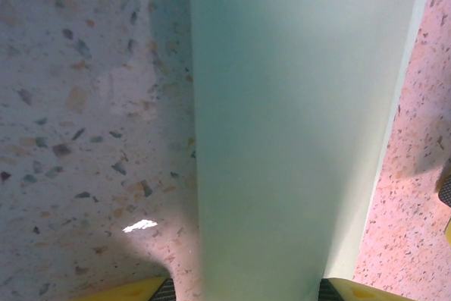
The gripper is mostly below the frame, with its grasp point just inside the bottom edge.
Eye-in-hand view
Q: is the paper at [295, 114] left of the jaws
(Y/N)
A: N
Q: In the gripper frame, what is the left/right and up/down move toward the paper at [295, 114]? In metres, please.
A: right 0.014 m; up 0.052 m
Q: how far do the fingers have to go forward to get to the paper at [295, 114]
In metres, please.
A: 0.017 m
